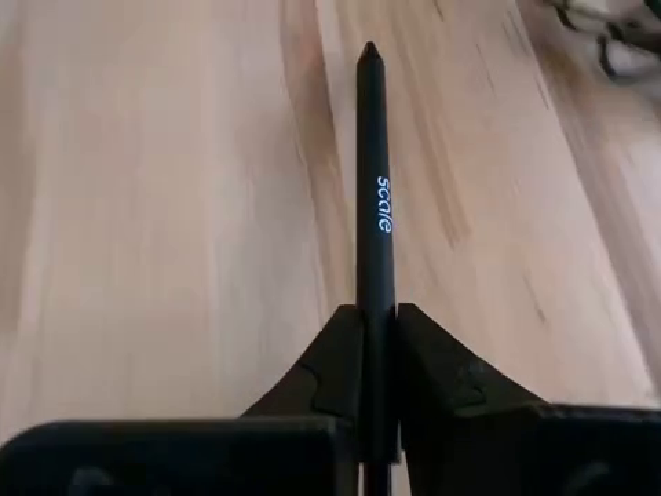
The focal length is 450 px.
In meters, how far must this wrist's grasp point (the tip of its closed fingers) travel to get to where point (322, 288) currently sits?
0.03

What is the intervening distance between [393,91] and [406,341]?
110 millimetres

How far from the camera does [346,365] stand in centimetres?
7.3

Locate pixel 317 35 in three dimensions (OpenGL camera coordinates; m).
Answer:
(-0.005, 0.082, -0.171)

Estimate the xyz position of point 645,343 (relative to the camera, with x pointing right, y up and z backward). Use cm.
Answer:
(9.9, -3.0, -14.0)

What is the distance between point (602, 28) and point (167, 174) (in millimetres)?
183

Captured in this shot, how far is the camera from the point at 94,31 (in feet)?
0.52

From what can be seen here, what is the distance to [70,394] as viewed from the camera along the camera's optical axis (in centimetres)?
11.4

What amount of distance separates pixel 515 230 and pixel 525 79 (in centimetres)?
6.8

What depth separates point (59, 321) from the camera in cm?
12.1

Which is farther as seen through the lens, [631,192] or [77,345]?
[631,192]

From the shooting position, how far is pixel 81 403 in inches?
4.48

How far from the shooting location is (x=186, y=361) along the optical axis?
0.397 feet

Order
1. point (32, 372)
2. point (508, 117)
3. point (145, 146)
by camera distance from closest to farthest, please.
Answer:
point (32, 372) < point (145, 146) < point (508, 117)

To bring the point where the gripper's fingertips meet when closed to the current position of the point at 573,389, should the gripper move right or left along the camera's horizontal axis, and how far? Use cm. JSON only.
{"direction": "right", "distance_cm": 6.1}

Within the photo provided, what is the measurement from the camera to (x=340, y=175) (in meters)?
0.15

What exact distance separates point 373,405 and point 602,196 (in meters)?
0.12

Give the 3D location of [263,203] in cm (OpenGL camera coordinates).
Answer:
(-2.1, 1.4, -14.1)

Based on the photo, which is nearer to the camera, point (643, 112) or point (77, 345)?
point (77, 345)

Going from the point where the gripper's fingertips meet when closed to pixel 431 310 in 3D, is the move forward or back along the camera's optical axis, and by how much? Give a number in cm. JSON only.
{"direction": "forward", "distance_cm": 2.6}

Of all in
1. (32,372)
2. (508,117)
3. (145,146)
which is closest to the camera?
(32,372)

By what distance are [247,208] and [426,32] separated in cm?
10.6

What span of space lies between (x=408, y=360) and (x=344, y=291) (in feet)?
0.18

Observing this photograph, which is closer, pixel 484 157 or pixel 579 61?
pixel 484 157

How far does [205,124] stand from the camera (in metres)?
0.15

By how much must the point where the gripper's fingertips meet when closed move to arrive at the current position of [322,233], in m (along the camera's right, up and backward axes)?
(-0.013, 0.023, -0.031)

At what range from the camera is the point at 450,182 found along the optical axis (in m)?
0.15
